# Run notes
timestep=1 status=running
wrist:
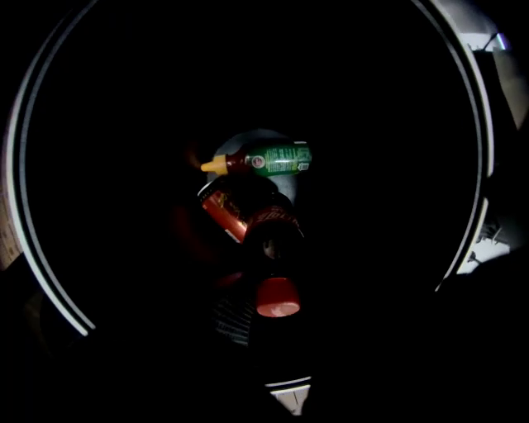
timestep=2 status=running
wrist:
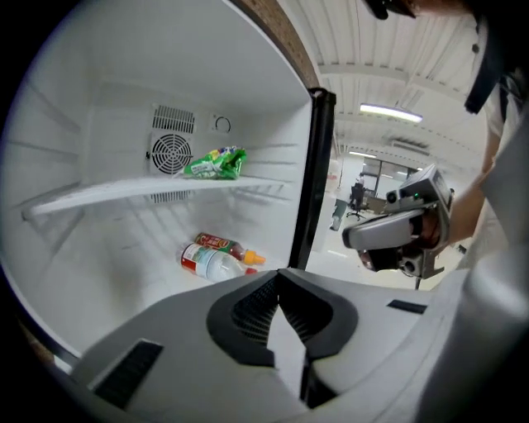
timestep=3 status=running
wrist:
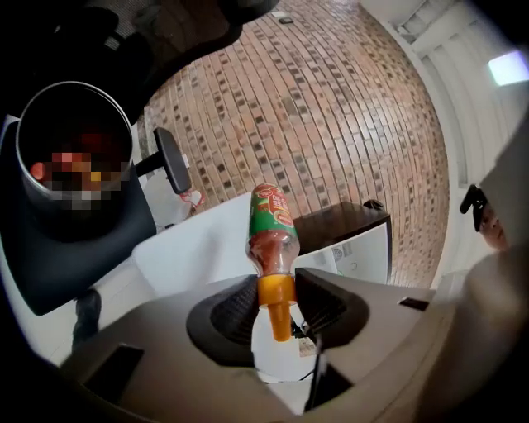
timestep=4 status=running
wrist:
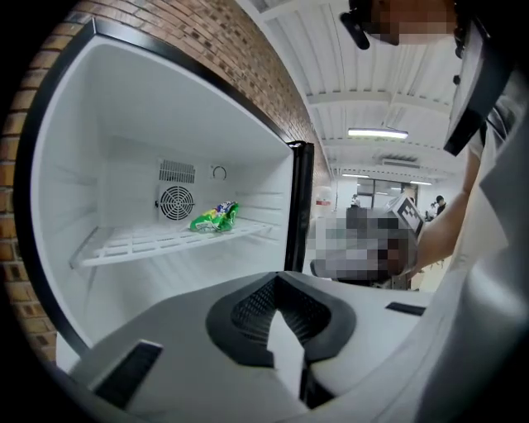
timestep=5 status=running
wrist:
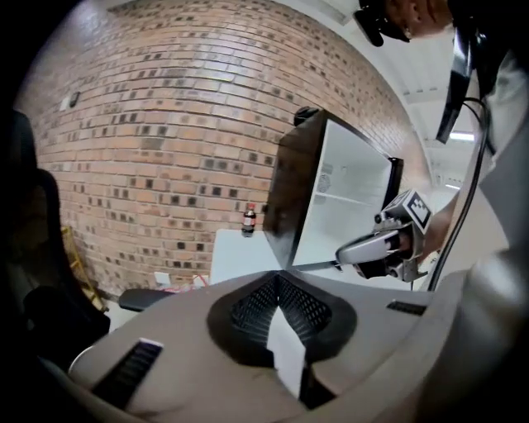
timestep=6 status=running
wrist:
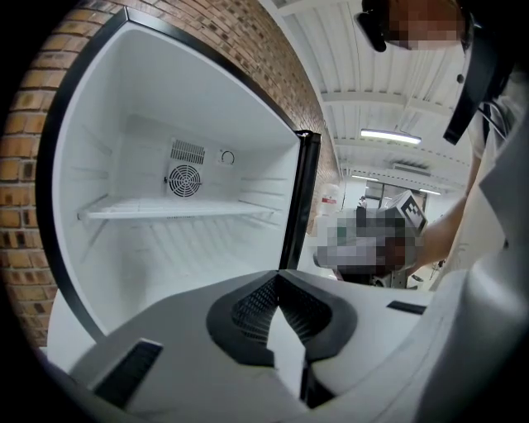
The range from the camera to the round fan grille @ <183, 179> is ten inches.
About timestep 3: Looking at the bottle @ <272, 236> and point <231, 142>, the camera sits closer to the bottle @ <272, 236>.
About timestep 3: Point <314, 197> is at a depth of twenty-five inches.
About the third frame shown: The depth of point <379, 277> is fifteen inches.
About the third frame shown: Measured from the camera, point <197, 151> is twenty-five inches away.
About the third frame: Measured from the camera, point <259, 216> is five inches away.
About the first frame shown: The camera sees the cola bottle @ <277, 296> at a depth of three inches.
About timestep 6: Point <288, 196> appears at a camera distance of thirteen inches.
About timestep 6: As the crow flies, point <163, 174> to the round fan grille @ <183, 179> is two inches.
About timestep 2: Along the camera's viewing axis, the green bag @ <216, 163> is six inches out.
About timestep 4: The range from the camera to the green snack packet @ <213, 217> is eight inches.
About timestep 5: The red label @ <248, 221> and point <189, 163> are fourteen inches apart.
